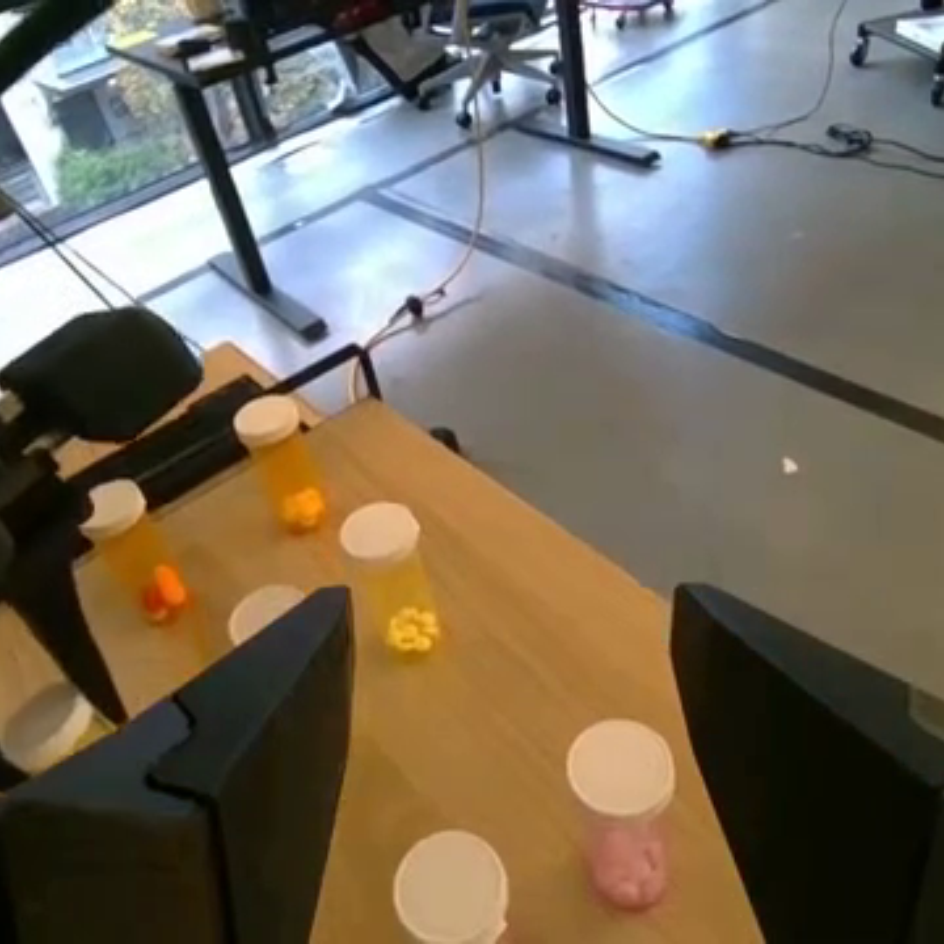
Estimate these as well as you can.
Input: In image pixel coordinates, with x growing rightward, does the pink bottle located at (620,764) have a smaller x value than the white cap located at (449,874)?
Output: no
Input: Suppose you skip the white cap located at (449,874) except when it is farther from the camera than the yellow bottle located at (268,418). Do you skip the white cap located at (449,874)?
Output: yes
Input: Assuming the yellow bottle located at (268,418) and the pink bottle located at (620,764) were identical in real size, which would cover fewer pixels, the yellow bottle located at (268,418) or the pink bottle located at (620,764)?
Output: the yellow bottle
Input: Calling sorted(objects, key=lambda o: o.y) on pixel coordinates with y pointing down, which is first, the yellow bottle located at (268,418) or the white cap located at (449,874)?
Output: the yellow bottle
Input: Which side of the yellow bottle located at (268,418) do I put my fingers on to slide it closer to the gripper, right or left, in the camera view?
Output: left
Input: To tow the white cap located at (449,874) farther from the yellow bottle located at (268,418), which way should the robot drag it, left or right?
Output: right
